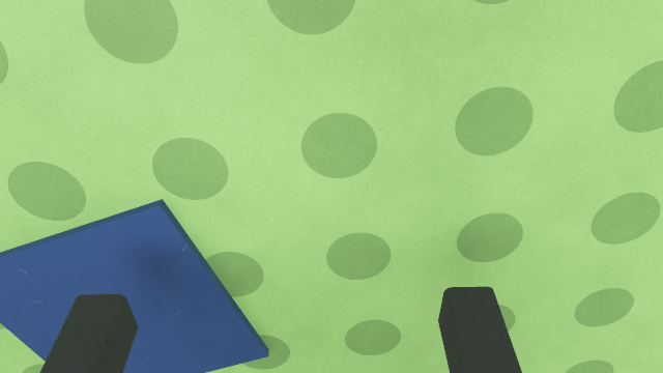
**Question:** Is the tool tip left of the tile near 151,282? Answer yes or no.
**Answer:** no

**Question:** The surface at 654,107 is to the right of the end effector, true? Answer yes or no.
**Answer:** yes

**Question:** How much further along its pointing direction must the tool tip go to reach the level of the tile near 151,282 in cm?
**Answer:** 2.0 centimeters

